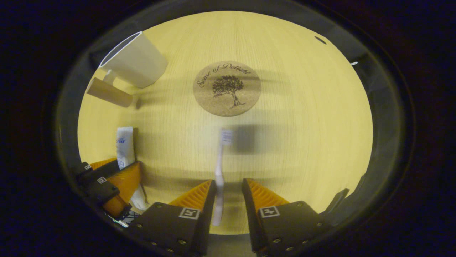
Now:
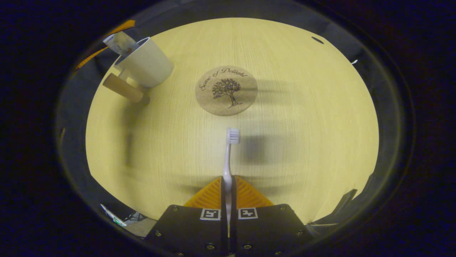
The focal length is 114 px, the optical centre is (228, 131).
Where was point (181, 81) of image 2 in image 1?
[176, 76]
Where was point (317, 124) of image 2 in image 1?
[317, 125]
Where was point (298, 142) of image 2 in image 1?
[299, 143]
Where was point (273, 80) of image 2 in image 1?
[276, 79]
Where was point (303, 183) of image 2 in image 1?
[302, 182]
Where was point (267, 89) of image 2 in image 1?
[270, 88]
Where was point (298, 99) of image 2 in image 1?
[301, 100]
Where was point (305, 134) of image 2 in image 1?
[306, 135]
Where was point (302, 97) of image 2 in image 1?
[304, 98]
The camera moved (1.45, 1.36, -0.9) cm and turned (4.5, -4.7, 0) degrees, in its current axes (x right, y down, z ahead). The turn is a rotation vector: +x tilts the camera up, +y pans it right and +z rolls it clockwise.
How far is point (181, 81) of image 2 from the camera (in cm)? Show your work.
Match in image 1: (176, 76)
Lens distortion: too large to triangulate
Depth ≈ 17.6 cm
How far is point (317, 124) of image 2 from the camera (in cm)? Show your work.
Match in image 1: (317, 125)
Lens distortion: too large to triangulate
Depth ≈ 14.1 cm
